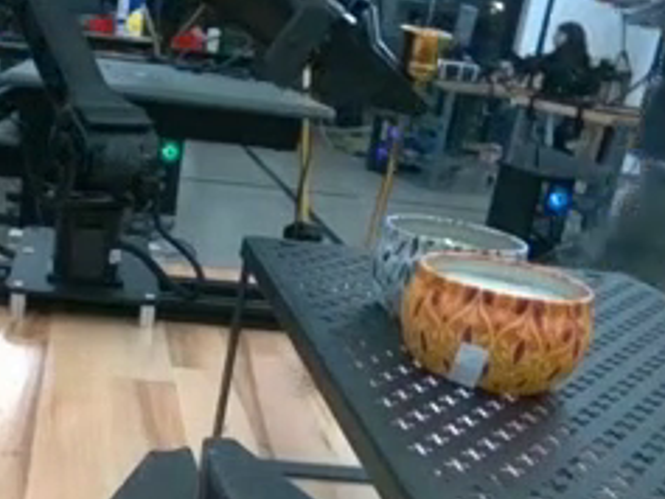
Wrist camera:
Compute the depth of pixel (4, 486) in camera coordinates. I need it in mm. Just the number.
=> 449
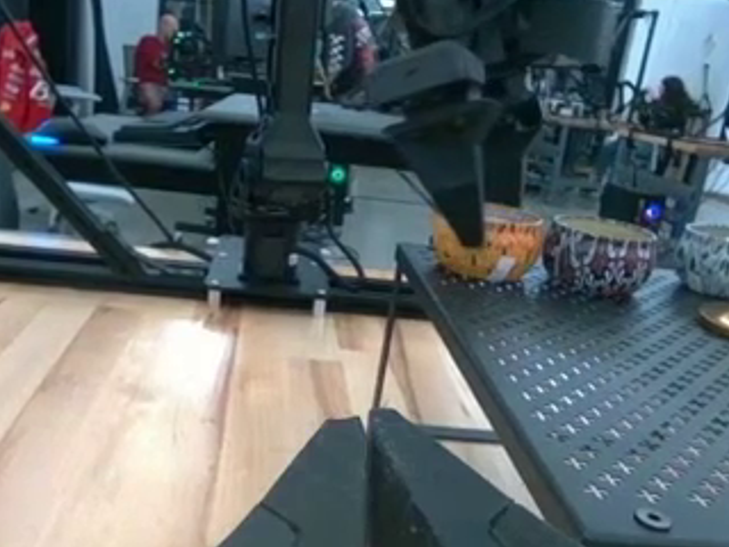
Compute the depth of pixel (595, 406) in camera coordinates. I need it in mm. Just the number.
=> 279
